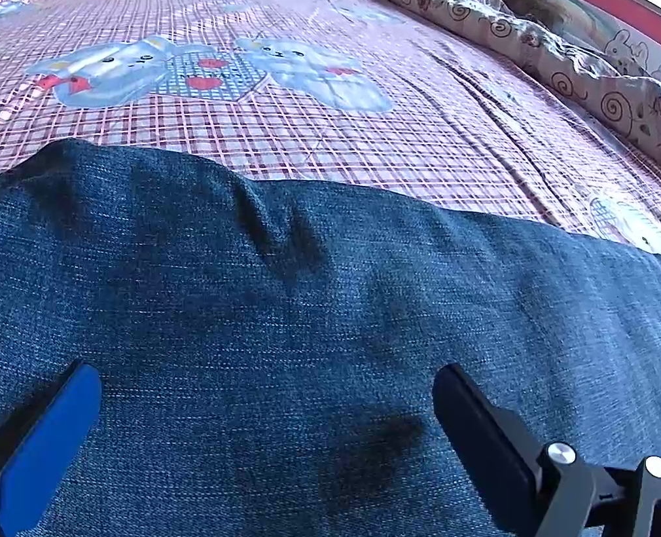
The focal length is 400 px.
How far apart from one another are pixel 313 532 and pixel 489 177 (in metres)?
0.22

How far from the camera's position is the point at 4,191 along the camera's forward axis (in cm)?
11.4

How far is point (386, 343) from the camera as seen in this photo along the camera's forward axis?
5.07 inches

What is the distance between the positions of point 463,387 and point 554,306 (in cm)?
9.7

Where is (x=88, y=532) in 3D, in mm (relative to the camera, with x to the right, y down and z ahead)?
(-54, 64, 67)

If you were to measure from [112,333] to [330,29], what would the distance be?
0.41 meters

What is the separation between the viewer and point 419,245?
167 millimetres

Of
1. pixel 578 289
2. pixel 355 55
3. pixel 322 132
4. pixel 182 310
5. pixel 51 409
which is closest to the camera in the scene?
pixel 51 409

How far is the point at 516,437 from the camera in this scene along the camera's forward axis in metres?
0.08

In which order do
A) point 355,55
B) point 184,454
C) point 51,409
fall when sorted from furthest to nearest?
1. point 355,55
2. point 184,454
3. point 51,409

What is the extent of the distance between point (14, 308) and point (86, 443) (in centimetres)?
4.8

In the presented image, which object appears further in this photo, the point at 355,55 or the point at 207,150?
the point at 355,55

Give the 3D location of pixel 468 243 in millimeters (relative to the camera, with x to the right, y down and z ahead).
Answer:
(63, -11, 177)

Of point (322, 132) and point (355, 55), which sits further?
point (355, 55)

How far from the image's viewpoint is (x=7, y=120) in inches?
6.80

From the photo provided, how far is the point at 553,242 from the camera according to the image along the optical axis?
20.0 cm

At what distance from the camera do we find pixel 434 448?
0.11 metres

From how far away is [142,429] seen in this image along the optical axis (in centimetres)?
9.0

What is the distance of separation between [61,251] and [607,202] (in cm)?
36.6

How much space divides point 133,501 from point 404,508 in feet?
0.23

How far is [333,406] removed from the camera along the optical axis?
0.11 meters

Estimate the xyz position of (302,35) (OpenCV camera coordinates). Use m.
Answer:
(-0.020, -0.234, 0.358)

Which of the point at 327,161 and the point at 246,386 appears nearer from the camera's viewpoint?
the point at 246,386
